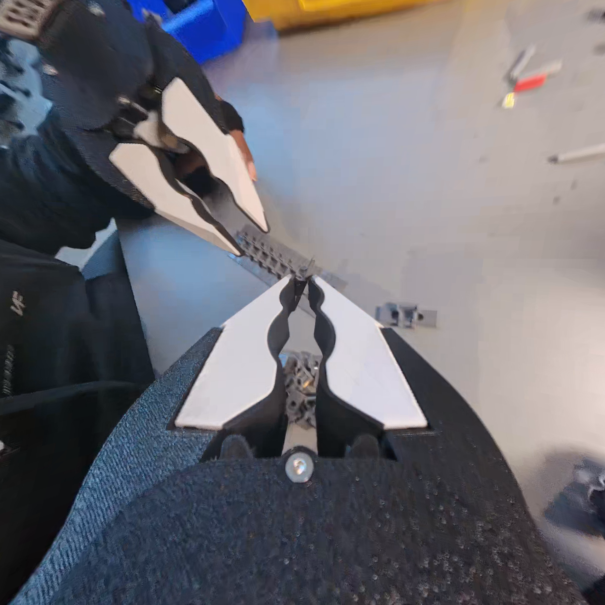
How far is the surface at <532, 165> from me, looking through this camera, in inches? Estimated at 6.7 in.
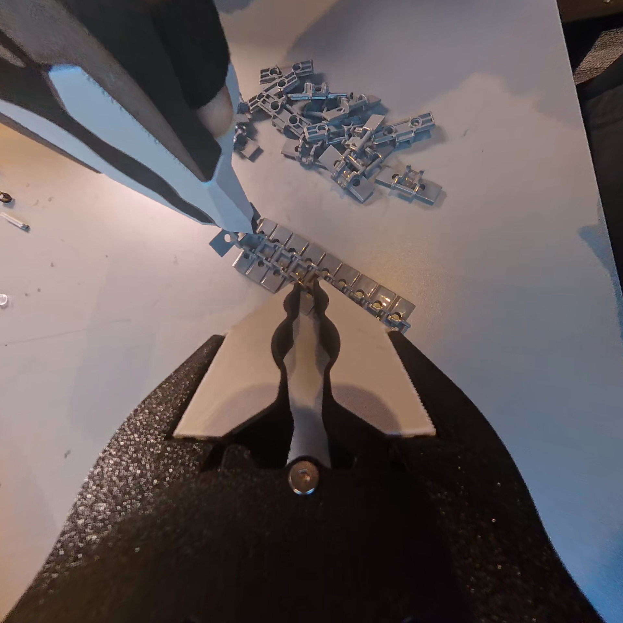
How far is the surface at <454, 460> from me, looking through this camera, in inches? Estimated at 2.3 in.
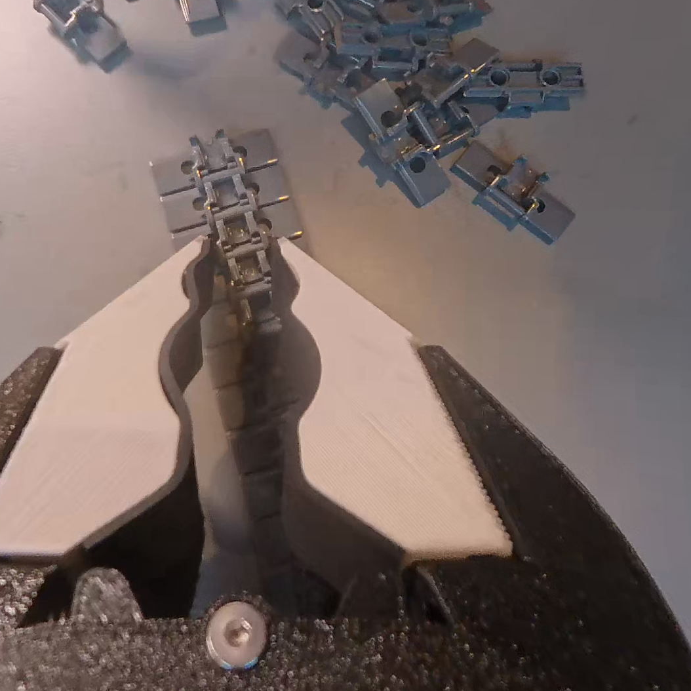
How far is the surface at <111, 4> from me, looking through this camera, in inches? Estimated at 6.0 in.
